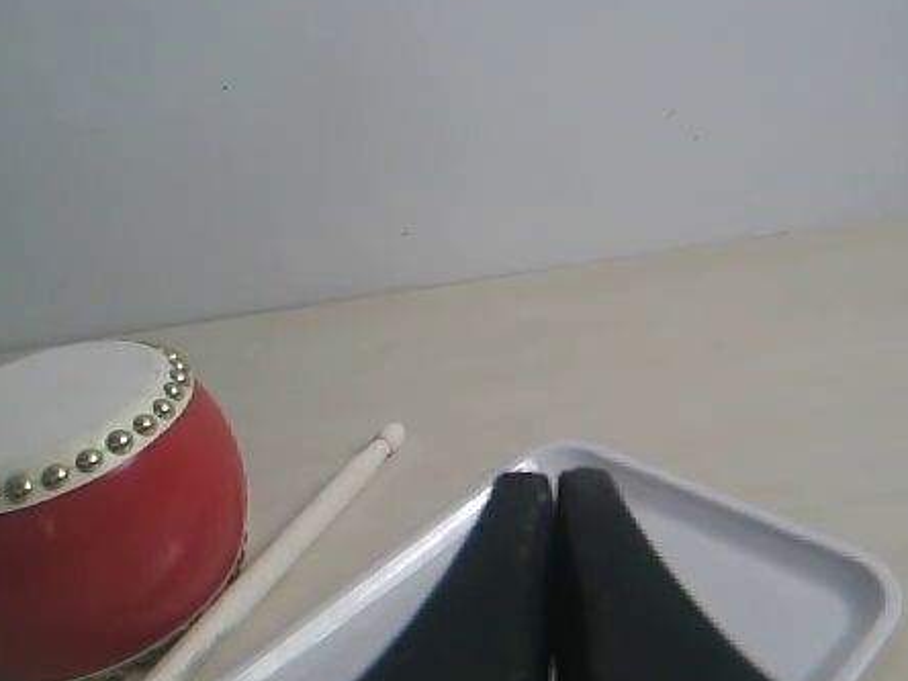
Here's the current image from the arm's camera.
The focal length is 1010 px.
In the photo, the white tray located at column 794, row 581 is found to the right of the gripper.
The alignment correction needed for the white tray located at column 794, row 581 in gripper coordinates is 4 inches to the right and 7 inches down.
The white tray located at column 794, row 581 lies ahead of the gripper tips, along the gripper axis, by 9 inches.
